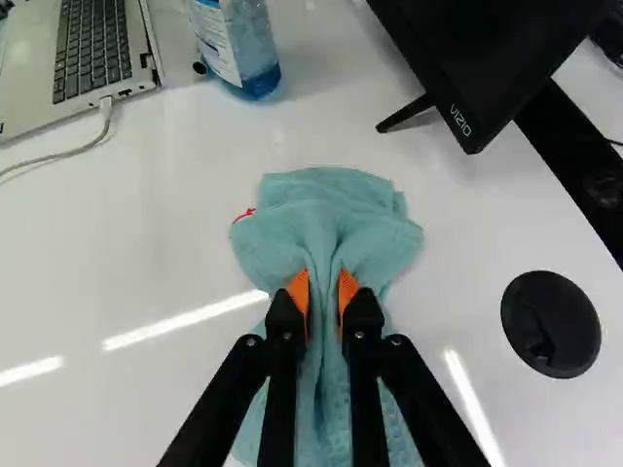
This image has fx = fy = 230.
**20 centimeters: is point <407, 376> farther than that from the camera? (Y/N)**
N.

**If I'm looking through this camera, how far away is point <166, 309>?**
Around 20.6 centimeters.

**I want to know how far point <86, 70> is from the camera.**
Around 28.4 centimeters.

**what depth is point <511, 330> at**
Around 19.7 centimeters.

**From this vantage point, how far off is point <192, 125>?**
Around 26.9 centimeters.

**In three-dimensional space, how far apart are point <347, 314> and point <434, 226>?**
Around 14.5 centimeters.

